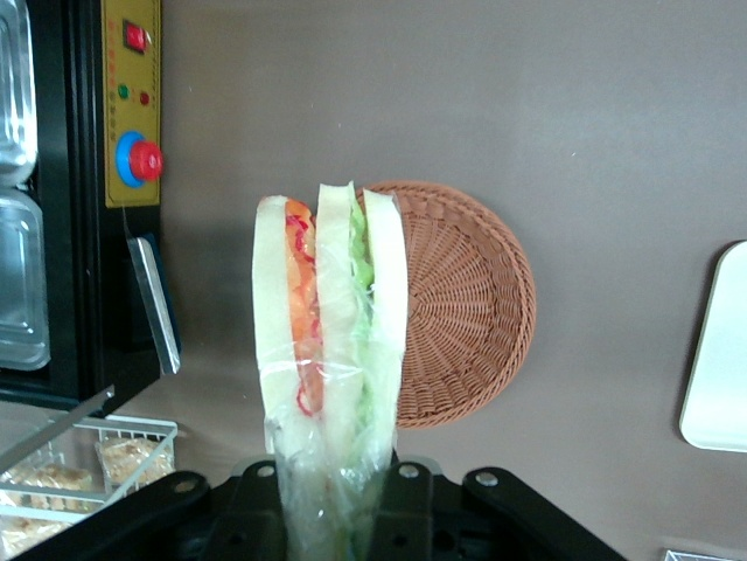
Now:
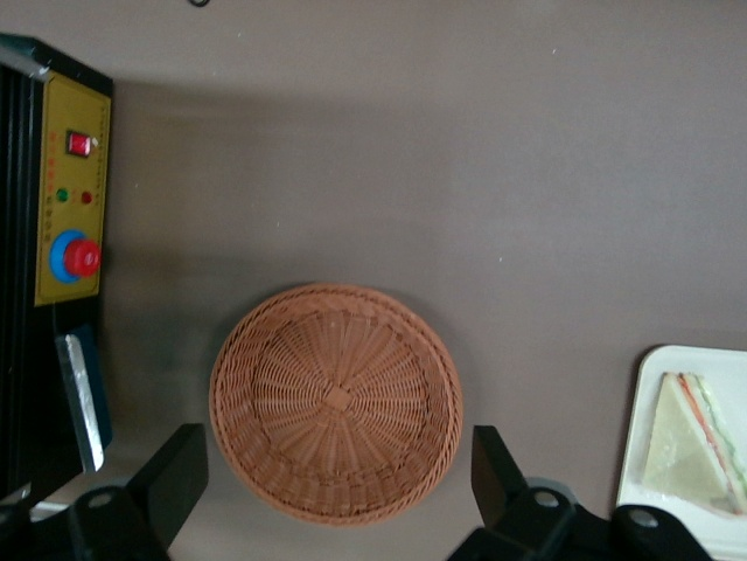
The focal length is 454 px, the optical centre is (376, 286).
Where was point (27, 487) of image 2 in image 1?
[111, 389]
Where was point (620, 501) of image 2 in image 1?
[688, 401]
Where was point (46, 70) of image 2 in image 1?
out of view
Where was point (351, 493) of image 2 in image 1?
[418, 398]
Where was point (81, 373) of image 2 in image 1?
[153, 276]
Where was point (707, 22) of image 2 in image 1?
out of view
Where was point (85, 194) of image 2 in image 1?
[143, 94]
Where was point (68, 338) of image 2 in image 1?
[139, 240]
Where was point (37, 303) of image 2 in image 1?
[108, 205]
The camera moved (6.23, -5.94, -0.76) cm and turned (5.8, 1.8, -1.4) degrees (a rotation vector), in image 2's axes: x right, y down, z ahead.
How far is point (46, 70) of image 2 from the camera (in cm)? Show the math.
In image 1: out of view, so can't triangulate
Depth by eye ≈ 41.5 cm
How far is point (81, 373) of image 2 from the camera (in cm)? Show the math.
In image 1: (153, 276)
Lens distortion: small
Without the rotation = (153, 276) rotated by (-5.8, -1.8, 1.4) degrees = (134, 317)
Parallax in y = 317 - 373 = -56 px
Pixels from centre = 317 - 286 = 31 px
Depth = (focal length * move down - pixels from centre * move ahead) / parallax = (454 * (-5.94) - 31 * (-0.76)) / (-56) = (-2696.76 - (-23.56)) / (-56) = -2673.2 / (-56) = 47.7 cm
